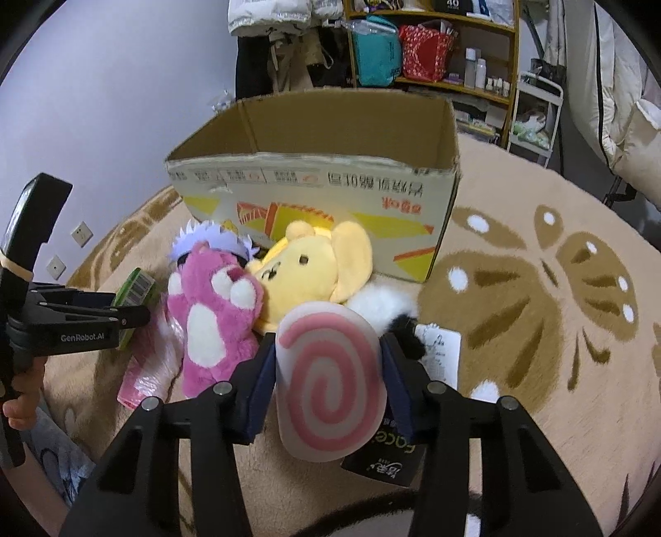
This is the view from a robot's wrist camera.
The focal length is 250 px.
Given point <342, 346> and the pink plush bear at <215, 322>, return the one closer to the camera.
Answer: The nearer one is point <342, 346>.
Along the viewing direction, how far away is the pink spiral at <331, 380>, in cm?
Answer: 10.6 centimetres, roughly.
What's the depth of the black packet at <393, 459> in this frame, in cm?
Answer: Looks like 11.9 centimetres.
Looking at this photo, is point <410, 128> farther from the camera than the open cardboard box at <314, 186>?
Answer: Yes.
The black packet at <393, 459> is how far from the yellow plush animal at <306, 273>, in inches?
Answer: About 5.1 inches, straight-line.
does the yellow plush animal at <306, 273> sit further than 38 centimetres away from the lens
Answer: No.
